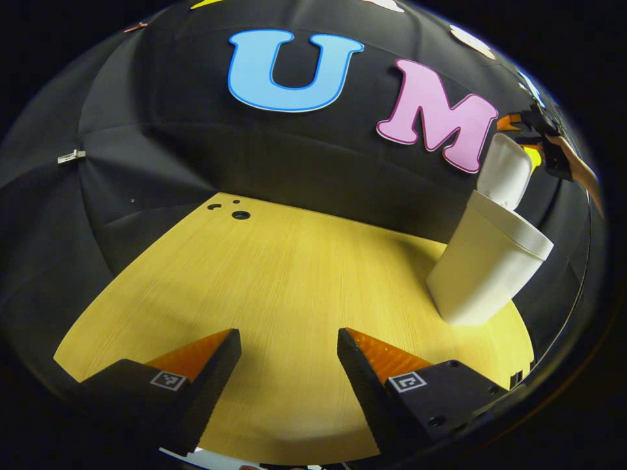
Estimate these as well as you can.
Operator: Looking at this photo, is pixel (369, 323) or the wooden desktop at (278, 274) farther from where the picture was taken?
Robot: the wooden desktop at (278, 274)
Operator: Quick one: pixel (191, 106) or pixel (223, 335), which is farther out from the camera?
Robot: pixel (191, 106)
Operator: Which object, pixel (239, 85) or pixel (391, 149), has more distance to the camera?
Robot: pixel (391, 149)
